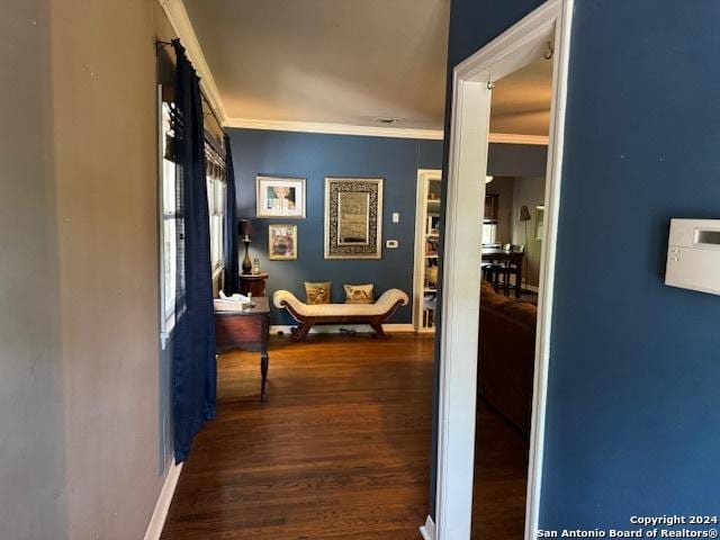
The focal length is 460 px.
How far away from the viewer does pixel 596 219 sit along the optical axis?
3.61 feet

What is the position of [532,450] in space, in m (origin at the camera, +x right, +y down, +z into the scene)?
(0.49, 0.52, 1.32)

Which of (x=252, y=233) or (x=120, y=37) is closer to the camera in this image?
(x=120, y=37)

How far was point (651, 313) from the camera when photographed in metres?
0.95

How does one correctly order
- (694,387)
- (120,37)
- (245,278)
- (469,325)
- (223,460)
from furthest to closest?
1. (245,278)
2. (223,460)
3. (469,325)
4. (120,37)
5. (694,387)

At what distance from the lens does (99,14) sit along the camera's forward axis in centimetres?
136

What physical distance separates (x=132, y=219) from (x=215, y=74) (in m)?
2.37

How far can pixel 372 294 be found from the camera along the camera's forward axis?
235 inches

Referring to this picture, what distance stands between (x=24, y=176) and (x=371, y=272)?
16.9 ft

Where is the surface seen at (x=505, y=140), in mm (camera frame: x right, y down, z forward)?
(1915, -1708, 6059)

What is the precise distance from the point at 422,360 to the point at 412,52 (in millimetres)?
3016

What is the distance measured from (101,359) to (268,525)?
1.30m

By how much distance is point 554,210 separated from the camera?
1239 mm

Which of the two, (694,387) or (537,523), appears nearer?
(694,387)

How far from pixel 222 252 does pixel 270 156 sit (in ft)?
4.48

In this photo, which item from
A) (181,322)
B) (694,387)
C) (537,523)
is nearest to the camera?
(694,387)

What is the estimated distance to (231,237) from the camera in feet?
15.7

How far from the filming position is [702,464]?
84cm

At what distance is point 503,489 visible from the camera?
2553mm

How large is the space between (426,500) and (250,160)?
433 centimetres

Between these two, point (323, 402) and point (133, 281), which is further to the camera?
point (323, 402)

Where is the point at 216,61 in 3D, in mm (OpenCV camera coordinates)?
(-1029, -1498, 3309)

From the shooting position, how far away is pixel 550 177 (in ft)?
4.08
